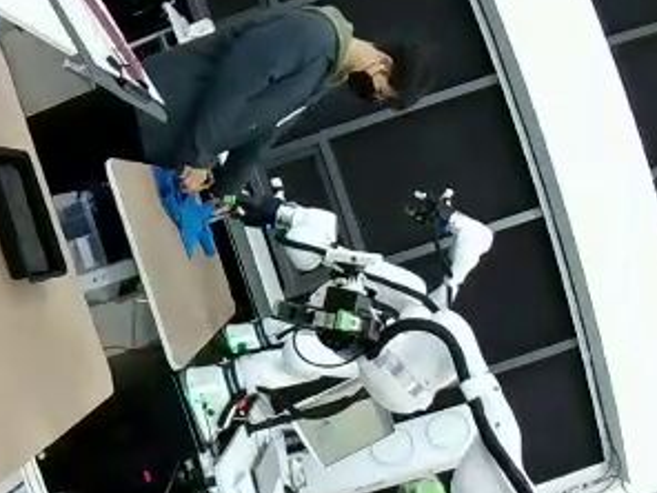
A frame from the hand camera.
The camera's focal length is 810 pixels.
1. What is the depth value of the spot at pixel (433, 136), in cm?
496.9 cm
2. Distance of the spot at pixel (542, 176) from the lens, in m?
4.855 m
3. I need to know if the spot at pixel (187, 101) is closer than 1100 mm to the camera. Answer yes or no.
no
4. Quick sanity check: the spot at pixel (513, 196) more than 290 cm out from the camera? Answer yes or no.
yes
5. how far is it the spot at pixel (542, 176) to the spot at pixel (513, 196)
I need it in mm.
236 mm
